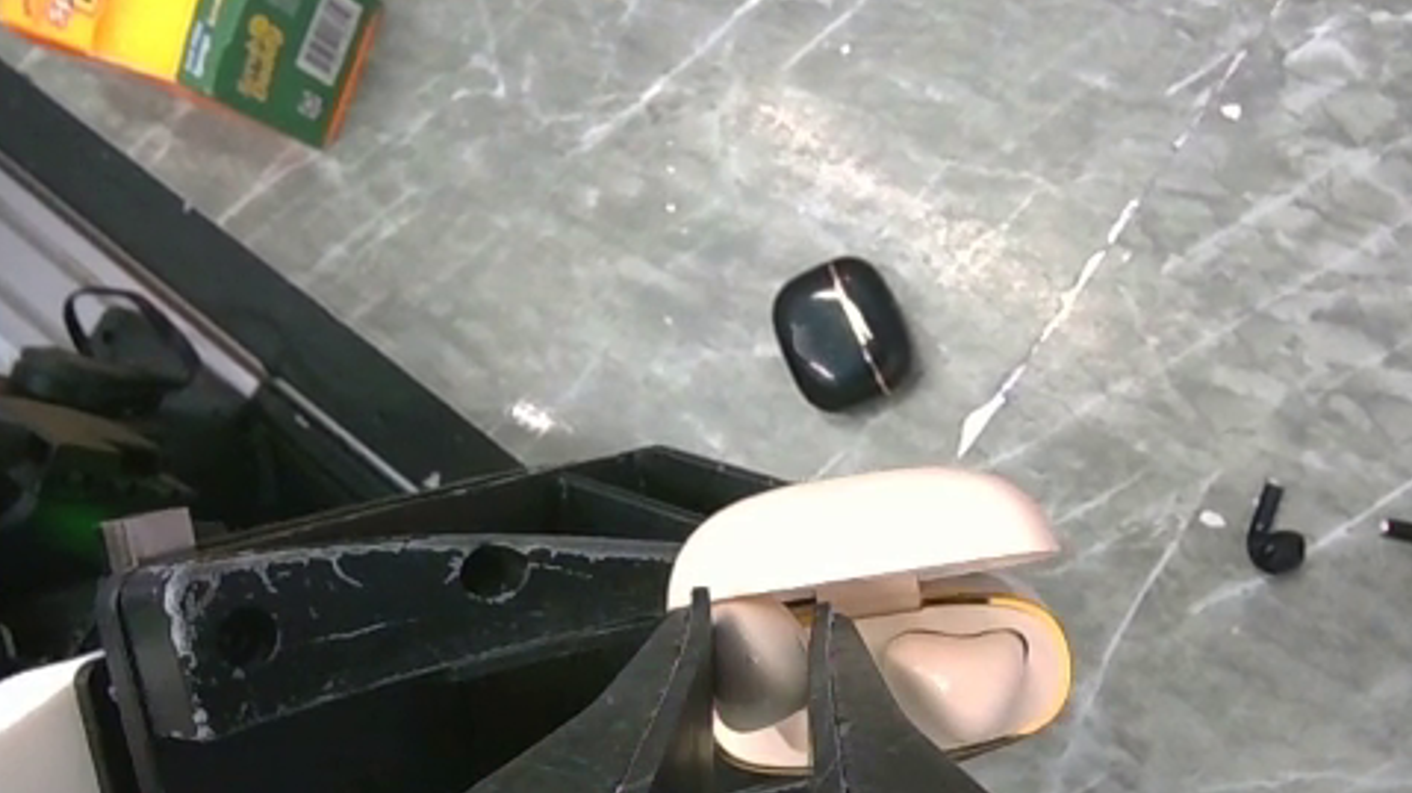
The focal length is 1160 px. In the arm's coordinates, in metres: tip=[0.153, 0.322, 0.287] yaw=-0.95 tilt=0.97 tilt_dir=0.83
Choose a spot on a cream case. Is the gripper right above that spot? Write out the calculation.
Cream case: at (983, 676)
Spot straight below the gripper: (764, 635)
Offset right in the picture ≈ 0.026 m
Offset up in the picture ≈ -0.006 m
Picture right, in the arm's axes = (cos(yaw), sin(yaw)) = (cos(-0.95), sin(-0.95)) = (0.582, -0.813)
Picture up, in the arm's axes = (-sin(yaw), cos(yaw)) = (0.813, 0.582)
Move = offset right · picture right + offset up · picture up = 0.026 · (0.582, -0.813) + (-0.006) · (0.813, 0.582) = (0.010, -0.025) m
Goal = tip + move = (0.153, 0.322) + (0.010, -0.025) = (0.163, 0.297) m
Distance to move = √(0.010² + (-0.025)²) = 0.027 m
Lined up (within 0.02 m)? 0.027 ≥ 0.02, so no
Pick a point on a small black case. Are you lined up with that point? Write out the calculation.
Small black case: at (841, 337)
Spot straight below the gripper: (764, 635)
Offset right in the picture ≈ -0.058 m (measured parallel to the ground, though from here the point appears right of the landing spot)
Offset up in the picture ≈ 0.089 m
Picture right, in the arm's axes = (cos(yaw), sin(yaw)) = (cos(-0.95), sin(-0.95)) = (0.582, -0.813)
Picture up, in the arm's axes = (-sin(yaw), cos(yaw)) = (0.813, 0.582)
Move = offset right · picture right + offset up · picture up = -0.058 · (0.582, -0.813) + 0.089 · (0.813, 0.582) = (0.039, 0.099) m
Goal = tip + move = (0.153, 0.322) + (0.039, 0.099) = (0.192, 0.421) m
Distance to move = √(0.039² + 0.099²) = 0.106 m
Lined up (within 0.02 m)? 0.106 ≥ 0.02, so no
